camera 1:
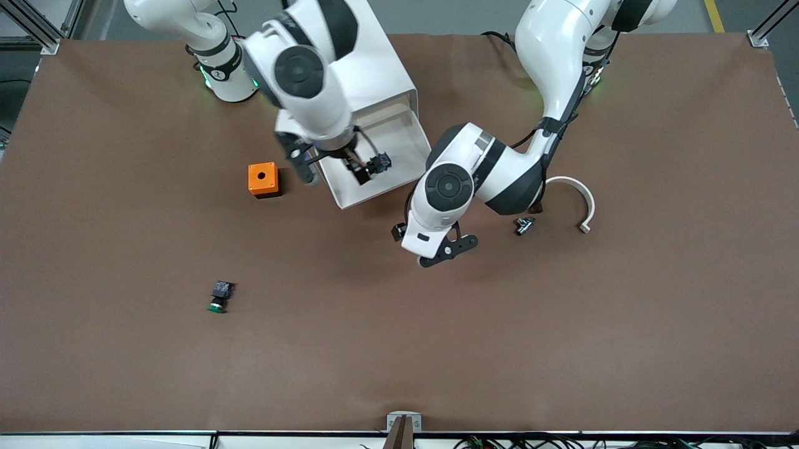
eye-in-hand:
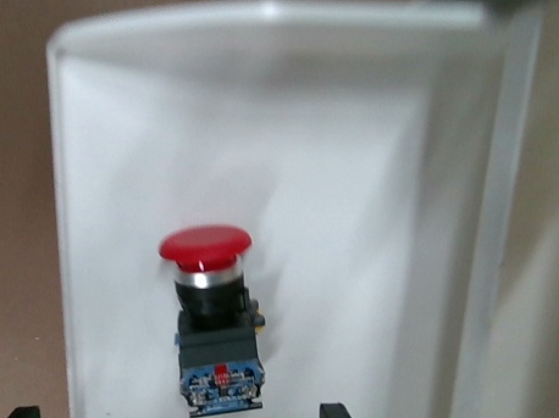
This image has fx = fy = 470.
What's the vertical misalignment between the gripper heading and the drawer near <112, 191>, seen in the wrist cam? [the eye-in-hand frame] Up by 76mm
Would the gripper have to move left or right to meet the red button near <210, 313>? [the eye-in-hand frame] Right
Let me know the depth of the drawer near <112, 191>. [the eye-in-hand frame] 269mm
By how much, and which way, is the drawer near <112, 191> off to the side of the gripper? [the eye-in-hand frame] Left by 45mm
